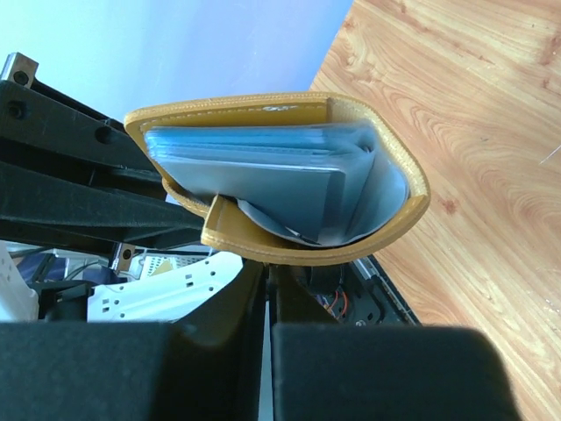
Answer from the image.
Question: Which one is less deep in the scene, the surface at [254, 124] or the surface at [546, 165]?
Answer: surface at [254, 124]

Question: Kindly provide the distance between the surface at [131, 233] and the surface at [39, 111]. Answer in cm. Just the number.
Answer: 7.0

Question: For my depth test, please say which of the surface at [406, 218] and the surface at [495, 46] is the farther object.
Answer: surface at [495, 46]

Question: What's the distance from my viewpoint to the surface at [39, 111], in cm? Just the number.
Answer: 15.2

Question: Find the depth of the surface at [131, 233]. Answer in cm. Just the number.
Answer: 19.4

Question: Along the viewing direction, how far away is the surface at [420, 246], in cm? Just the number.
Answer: 42.5

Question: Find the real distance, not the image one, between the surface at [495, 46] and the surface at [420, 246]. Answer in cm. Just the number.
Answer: 22.2

